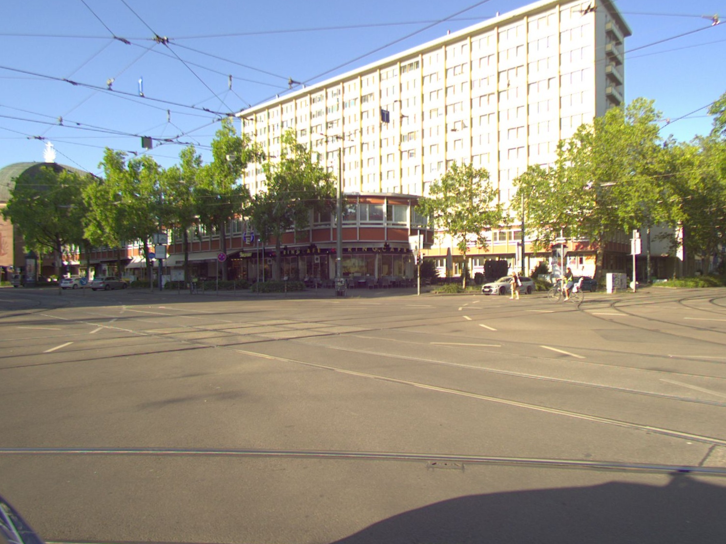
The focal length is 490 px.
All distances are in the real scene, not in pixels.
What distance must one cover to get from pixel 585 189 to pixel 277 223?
29.7m

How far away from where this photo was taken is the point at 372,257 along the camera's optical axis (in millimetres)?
47485

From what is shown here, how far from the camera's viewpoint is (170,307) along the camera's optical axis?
1027 centimetres

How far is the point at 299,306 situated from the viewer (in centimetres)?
1075

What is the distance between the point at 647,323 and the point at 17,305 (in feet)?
41.3

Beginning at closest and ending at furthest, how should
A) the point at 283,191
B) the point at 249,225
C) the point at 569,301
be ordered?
the point at 569,301 < the point at 283,191 < the point at 249,225

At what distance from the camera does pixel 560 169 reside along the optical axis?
44.0m

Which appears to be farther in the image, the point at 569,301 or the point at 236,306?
the point at 569,301

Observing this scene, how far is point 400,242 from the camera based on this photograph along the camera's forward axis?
5067cm

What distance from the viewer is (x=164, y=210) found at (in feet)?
192

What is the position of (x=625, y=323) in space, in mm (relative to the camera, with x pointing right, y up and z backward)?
(4411, -844, -7955)

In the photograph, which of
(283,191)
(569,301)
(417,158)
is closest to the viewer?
(569,301)

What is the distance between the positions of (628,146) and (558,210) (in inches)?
325

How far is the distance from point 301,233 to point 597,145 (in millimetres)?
27960

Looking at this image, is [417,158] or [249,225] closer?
[249,225]

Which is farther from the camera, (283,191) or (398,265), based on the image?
(398,265)

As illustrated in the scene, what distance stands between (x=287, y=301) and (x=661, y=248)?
7677 centimetres

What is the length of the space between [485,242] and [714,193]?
95.0 feet

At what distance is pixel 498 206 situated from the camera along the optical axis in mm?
37234

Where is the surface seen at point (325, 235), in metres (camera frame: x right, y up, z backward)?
(-3.43, 3.28, -44.88)

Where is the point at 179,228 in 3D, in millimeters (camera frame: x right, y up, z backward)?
(-22525, 5285, -61351)

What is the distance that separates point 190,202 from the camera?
162 ft

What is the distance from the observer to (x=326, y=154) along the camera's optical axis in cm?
4039
